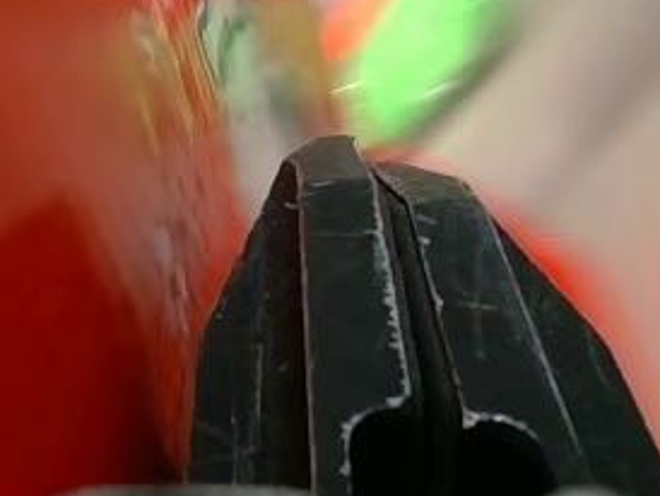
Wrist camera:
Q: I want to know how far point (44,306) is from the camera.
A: 8.2 cm.
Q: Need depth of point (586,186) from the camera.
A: 29.9 cm.
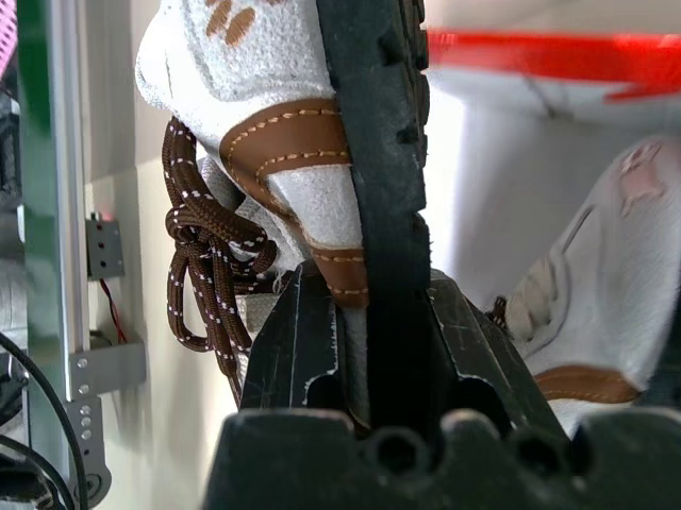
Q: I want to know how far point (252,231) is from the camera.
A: 10.7 cm.
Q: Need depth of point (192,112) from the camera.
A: 7.4 cm.
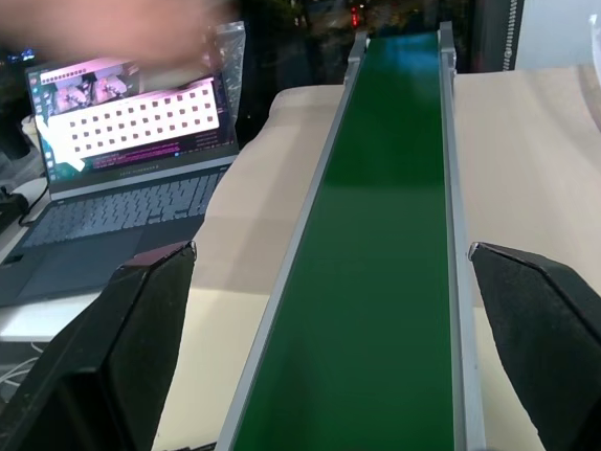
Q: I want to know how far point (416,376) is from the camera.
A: 14.8 cm.
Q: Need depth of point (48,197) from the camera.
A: 67.0 cm.
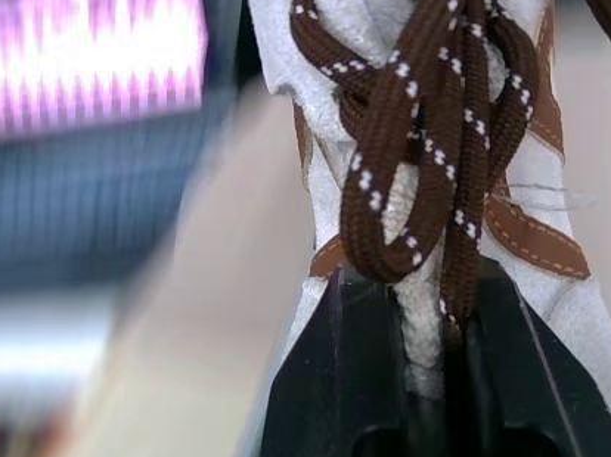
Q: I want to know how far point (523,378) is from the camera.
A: 6.1 cm.
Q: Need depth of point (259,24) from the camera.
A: 9.5 cm.
